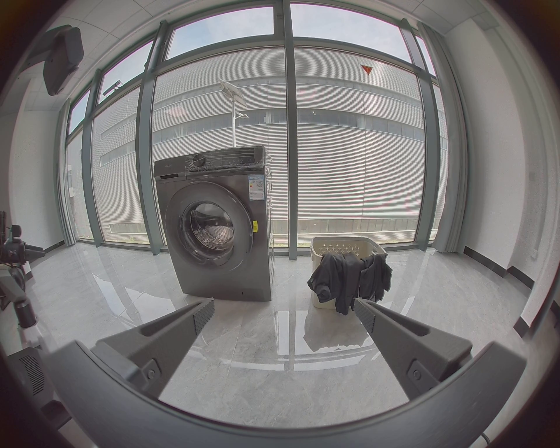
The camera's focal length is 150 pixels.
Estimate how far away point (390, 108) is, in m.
1.026
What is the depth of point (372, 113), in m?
1.062
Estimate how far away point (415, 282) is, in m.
0.861
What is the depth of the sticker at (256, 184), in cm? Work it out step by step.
Real span: about 10.9 cm
Opposite edges: (256, 175), (256, 200)
Span in the image = 200 - 175 = 25 px
Depth = focal length * real span / span in the image = 150 * 10.9 / 25 = 65.4 cm
